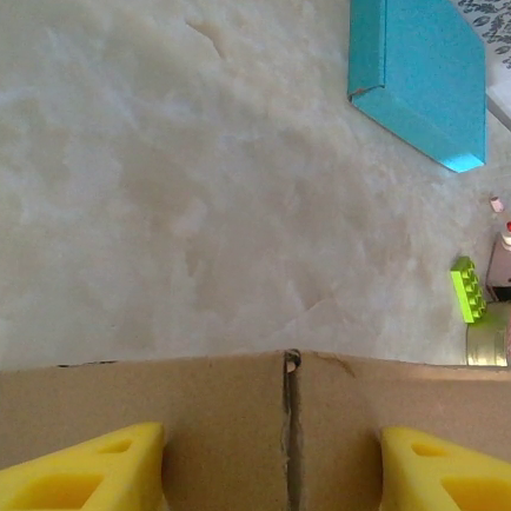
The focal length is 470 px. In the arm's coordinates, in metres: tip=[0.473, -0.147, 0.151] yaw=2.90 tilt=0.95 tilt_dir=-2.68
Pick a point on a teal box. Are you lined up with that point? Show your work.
Teal box: at (417, 75)
Where the gripper would land if it went straight down: (270, 449)
Gap right in the image: about 0.265 m
Gap up in the image: about 0.227 m
Image right, in the arm's axes = (cos(yaw), sin(yaw)) = (cos(2.90), sin(2.90)) = (-0.971, 0.239)
Image up, in the arm's axes = (-sin(yaw), cos(yaw)) = (-0.239, -0.971)
Move = gap right * image right + gap up * image up = 0.265 * (-0.971, 0.239) + 0.227 * (-0.239, -0.971) = (-0.312, -0.157) m
Target = tip + move = (0.473, -0.147) + (-0.312, -0.157) = (0.161, -0.304) m
Length of the move = sqrt((-0.312)^2 + (-0.157)^2) = 0.349 m
Lined up (within 0.02 m)? 0.349 >= 0.02, so no
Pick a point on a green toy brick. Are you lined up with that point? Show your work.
Green toy brick: at (469, 291)
Where the gripper would land if it went straight down: (270, 449)
Gap right in the image: about 0.413 m
Gap up in the image: about 0.064 m
Image right, in the arm's axes = (cos(yaw), sin(yaw)) = (cos(2.90), sin(2.90)) = (-0.971, 0.239)
Image up, in the arm's axes = (-sin(yaw), cos(yaw)) = (-0.239, -0.971)
Move = gap right * image right + gap up * image up = 0.413 * (-0.971, 0.239) + 0.064 * (-0.239, -0.971) = (-0.416, 0.037) m
Target = tip + move = (0.473, -0.147) + (-0.416, 0.037) = (0.057, -0.110) m
Length of the move = sqrt((-0.416)^2 + 0.037^2) = 0.418 m
Lined up (within 0.02 m)? 0.418 >= 0.02, so no
